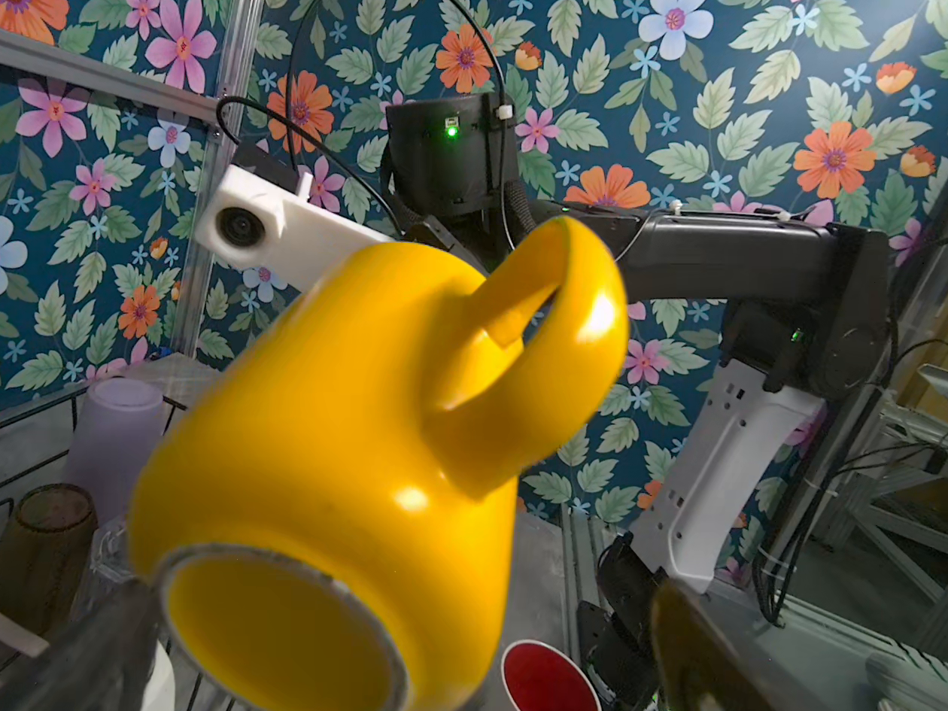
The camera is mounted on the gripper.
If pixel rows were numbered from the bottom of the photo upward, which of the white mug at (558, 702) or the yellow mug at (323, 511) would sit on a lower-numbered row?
the white mug
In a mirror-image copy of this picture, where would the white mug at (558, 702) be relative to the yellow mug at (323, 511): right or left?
left
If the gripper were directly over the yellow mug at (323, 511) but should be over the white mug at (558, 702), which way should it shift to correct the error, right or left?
right
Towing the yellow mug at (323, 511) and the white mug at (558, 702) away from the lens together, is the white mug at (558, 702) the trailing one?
no
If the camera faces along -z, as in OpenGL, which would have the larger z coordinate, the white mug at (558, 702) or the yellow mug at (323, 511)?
the yellow mug
